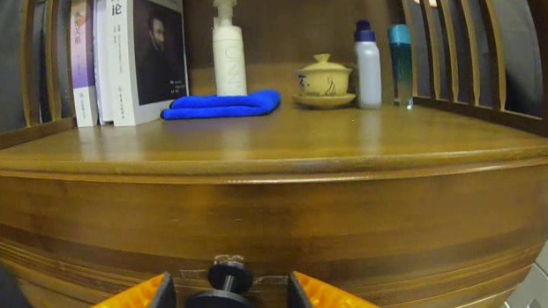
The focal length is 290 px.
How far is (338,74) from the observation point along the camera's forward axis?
36.0 cm

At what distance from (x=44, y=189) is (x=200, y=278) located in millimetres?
131

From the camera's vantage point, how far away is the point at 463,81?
0.995 ft

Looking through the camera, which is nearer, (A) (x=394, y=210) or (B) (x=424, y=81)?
(A) (x=394, y=210)

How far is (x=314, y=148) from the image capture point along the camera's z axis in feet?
0.579

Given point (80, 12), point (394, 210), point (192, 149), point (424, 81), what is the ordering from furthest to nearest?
point (424, 81), point (80, 12), point (192, 149), point (394, 210)

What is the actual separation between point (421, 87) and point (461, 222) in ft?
1.149

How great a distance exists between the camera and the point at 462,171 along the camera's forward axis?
0.142 meters

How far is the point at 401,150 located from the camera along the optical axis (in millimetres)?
163

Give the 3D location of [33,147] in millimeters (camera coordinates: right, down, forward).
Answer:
(-239, -8, 216)

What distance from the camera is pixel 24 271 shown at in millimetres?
180

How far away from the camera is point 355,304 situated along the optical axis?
10.4cm

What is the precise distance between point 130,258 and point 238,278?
0.077 meters

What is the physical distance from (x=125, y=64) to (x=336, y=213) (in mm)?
304

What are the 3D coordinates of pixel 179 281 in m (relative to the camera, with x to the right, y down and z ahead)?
(-0.058, 0.096, 0.164)

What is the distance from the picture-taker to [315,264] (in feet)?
0.518

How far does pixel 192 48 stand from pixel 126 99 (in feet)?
0.686

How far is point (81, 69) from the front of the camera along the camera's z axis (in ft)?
1.052

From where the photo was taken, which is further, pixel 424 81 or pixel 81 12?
pixel 424 81

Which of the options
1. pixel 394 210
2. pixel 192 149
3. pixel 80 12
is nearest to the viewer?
pixel 394 210

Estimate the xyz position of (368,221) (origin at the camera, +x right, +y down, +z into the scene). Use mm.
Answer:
(53, 42, 150)

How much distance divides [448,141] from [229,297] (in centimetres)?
18.0

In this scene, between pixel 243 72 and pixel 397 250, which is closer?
pixel 397 250
